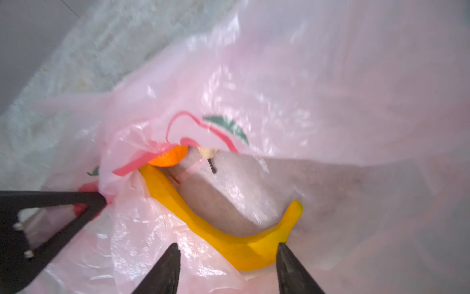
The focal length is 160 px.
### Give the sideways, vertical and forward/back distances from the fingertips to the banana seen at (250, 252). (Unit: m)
Right: 0.025 m / down: 0.065 m / forward: 0.045 m.

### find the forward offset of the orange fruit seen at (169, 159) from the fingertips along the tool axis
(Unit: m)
0.099 m.

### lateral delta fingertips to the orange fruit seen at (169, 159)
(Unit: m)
Left: 0.061 m.

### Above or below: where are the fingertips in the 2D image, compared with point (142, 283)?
Above.

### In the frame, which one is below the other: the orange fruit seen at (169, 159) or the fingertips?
The fingertips.

